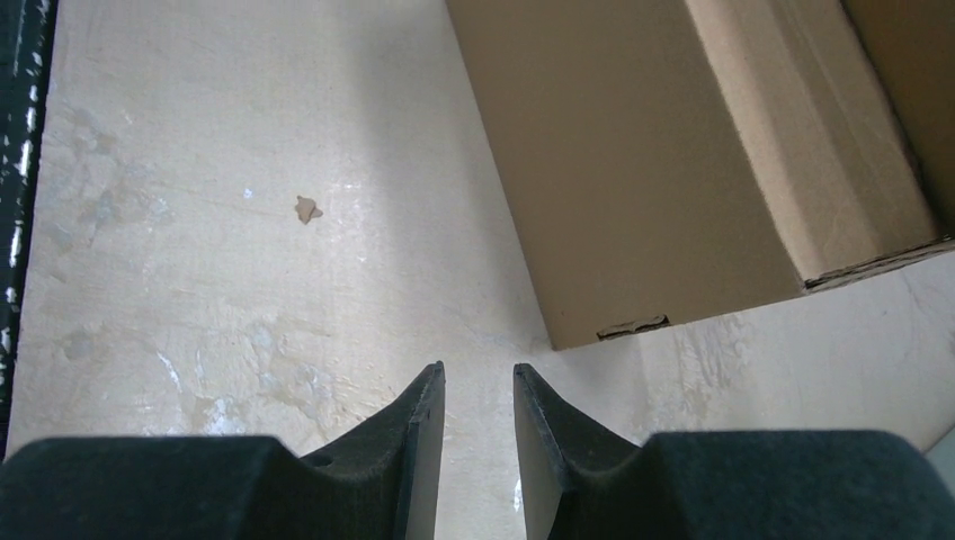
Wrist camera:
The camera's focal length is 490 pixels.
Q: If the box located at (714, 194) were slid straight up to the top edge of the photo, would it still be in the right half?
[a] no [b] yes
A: [b]
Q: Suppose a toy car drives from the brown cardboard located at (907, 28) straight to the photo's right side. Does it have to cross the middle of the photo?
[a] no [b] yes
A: [a]
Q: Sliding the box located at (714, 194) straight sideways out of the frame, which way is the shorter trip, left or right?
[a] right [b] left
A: [a]
